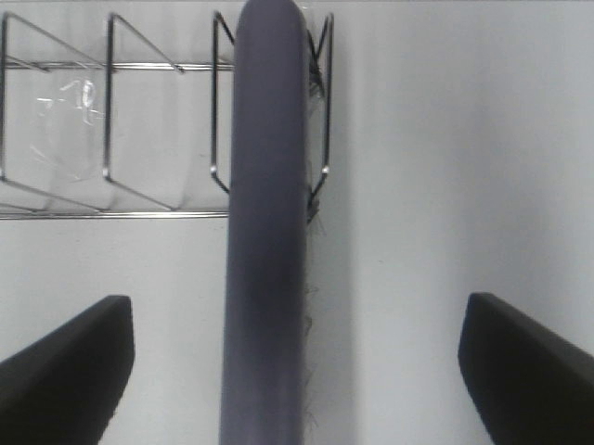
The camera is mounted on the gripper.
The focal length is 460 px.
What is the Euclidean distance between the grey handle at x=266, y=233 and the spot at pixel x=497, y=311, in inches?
Best guess: 3.0 in.
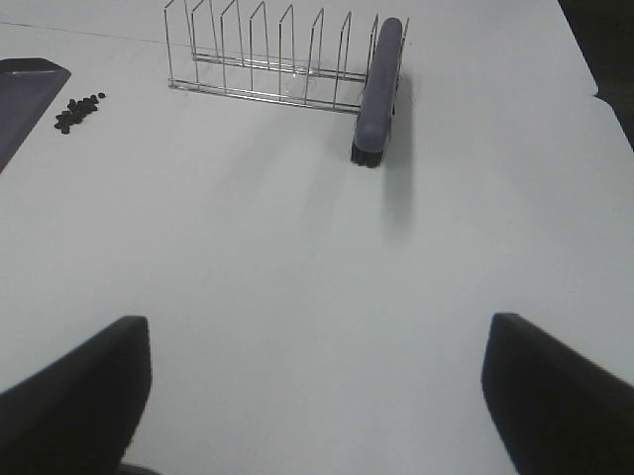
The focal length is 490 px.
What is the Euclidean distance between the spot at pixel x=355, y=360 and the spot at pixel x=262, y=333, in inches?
Best guess: 3.1 in.
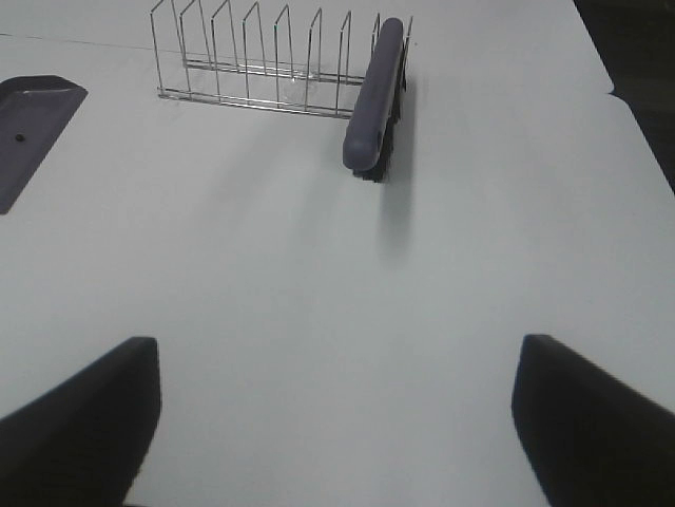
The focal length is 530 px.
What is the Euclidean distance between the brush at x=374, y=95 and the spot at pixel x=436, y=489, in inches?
Best guess: 12.0 in.
